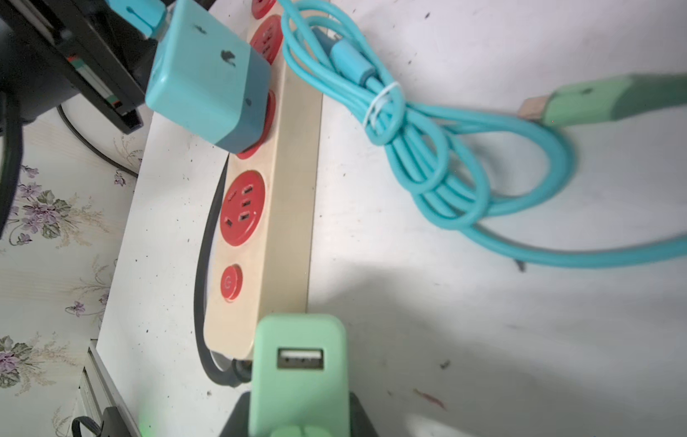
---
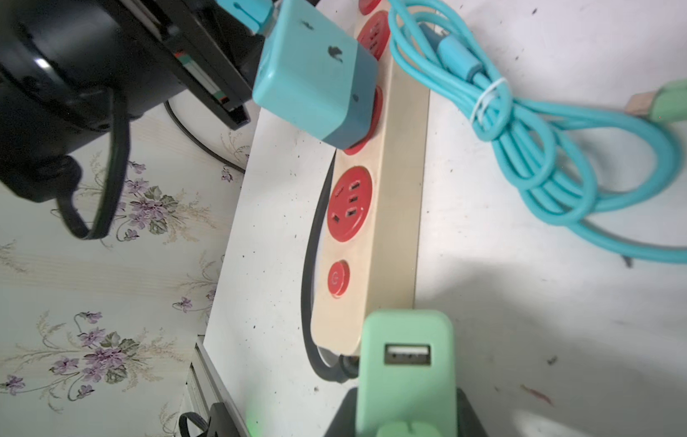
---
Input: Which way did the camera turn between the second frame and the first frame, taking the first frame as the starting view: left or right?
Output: left
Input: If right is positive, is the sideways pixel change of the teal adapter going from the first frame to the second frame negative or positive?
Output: positive
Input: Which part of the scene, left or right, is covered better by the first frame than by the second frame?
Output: right
